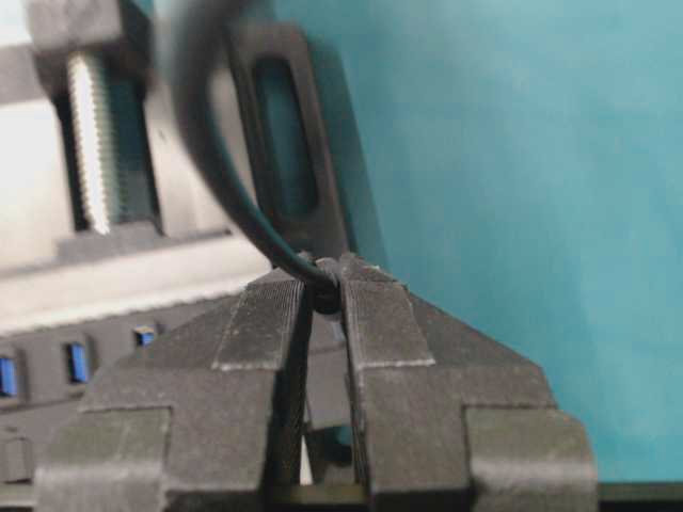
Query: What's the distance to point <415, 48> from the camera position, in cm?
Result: Looks like 29.2 centimeters.
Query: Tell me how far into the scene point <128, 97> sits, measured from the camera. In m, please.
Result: I'd say 0.267 meters.
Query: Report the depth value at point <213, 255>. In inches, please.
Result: It's 8.5 inches away.
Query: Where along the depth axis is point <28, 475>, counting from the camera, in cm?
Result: Approximately 19.9 centimeters.
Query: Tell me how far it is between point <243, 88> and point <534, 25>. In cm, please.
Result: My estimate is 12.9 centimeters.
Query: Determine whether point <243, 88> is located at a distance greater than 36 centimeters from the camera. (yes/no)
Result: No
